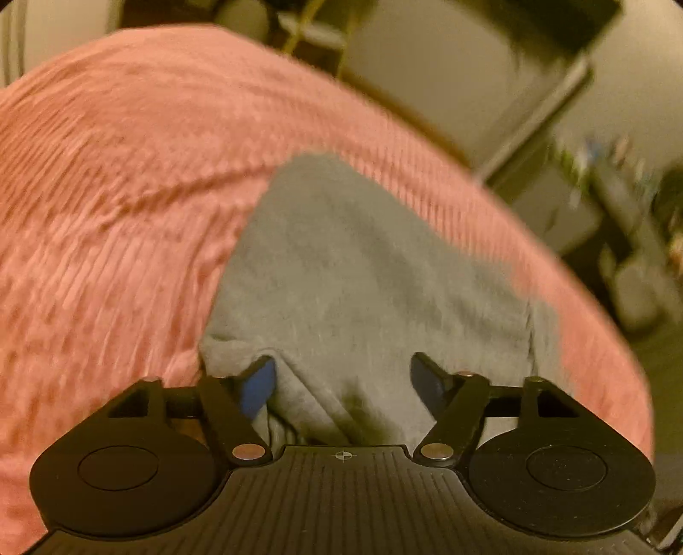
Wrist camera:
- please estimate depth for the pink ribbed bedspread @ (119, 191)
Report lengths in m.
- The camera is 0.229 metres from the pink ribbed bedspread @ (119, 191).
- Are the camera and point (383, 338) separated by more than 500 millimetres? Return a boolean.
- False
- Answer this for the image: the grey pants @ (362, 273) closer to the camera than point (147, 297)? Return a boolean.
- False
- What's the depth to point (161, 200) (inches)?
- Estimated at 9.6 inches.
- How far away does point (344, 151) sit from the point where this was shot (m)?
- Roughly 0.388 metres.
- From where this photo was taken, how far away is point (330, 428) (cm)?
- Somewhere near 17.2 centimetres.
